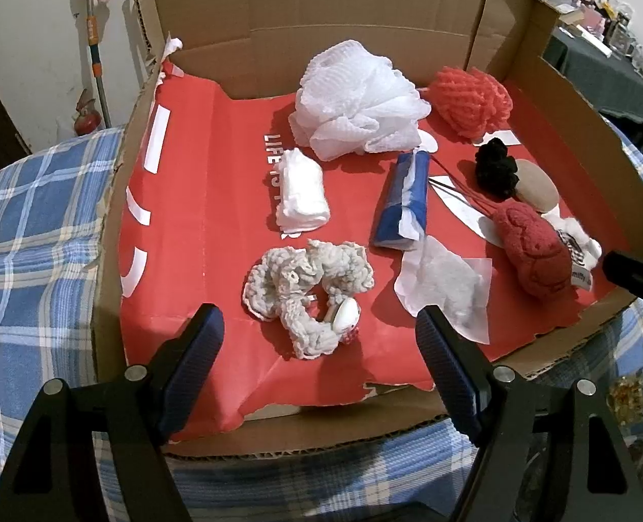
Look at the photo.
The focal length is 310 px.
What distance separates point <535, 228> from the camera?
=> Looks like 163 millimetres.
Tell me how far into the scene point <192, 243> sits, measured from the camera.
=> The camera is 158 millimetres from point <192, 243>.
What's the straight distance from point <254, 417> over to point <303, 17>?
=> ~267 millimetres
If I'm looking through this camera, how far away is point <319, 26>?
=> Point <319, 26> sits about 198 millimetres away.
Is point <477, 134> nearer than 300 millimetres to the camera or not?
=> Yes.
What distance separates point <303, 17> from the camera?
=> Roughly 188 millimetres.
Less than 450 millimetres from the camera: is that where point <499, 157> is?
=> Yes.
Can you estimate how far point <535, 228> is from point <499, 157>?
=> About 64 millimetres apart.
